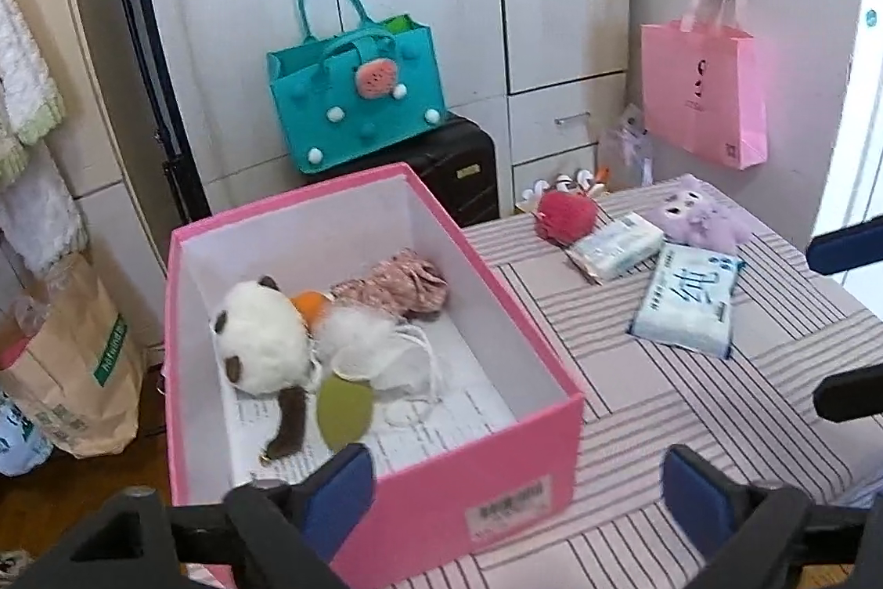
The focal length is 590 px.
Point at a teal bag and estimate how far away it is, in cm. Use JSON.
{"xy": [362, 91], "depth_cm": 90.5}
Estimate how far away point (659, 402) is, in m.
0.411
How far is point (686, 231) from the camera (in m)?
0.533
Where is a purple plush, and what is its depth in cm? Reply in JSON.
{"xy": [693, 218], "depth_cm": 53.3}
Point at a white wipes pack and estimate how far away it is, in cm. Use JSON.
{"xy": [685, 310], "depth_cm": 46.5}
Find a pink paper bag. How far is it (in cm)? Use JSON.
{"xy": [702, 70], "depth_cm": 104.7}
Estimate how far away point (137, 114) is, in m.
1.073
